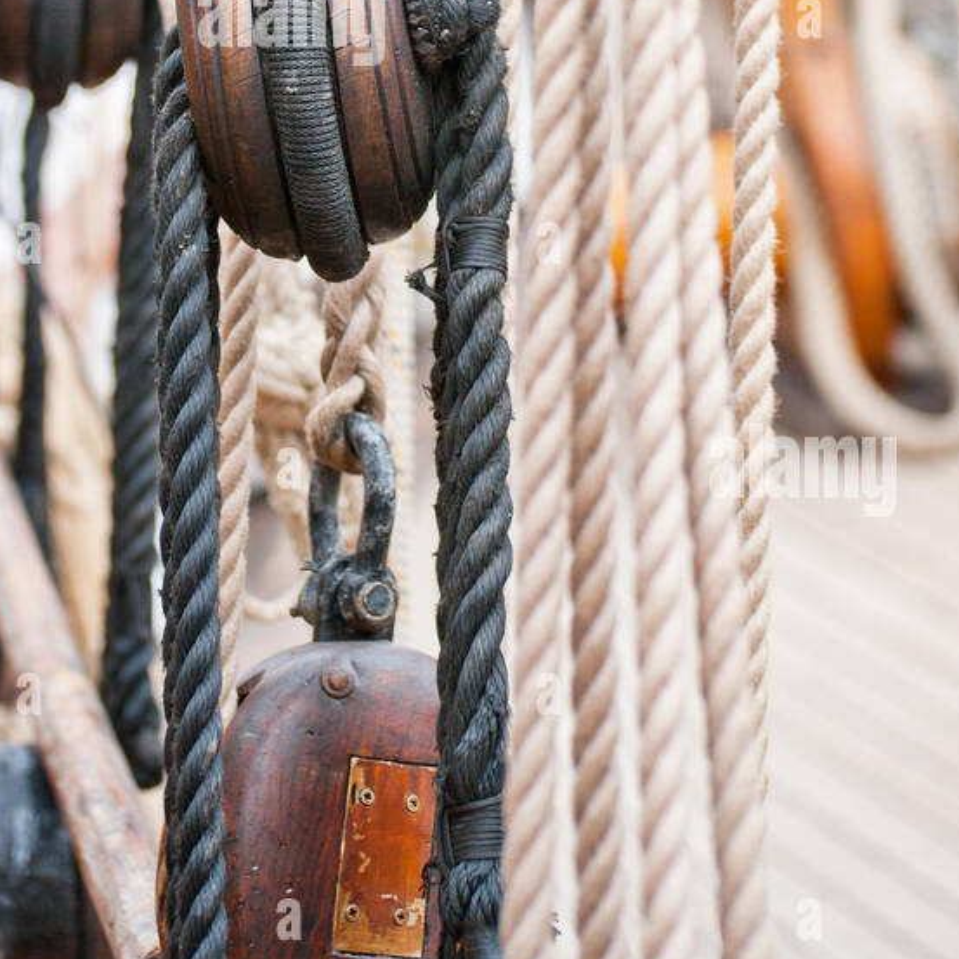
width of the brass plate on block @ column 385, row 859 in scene (m): 0.039
point-to-point distance the black tarred rope @ column 191, row 618–the wooden pulley block @ column 333, row 883 (m): 0.169
approx. length of the brass plate on block @ column 385, row 859 (m): 0.086
camera range to the black tarred rope @ column 191, row 618 (m): 1.100
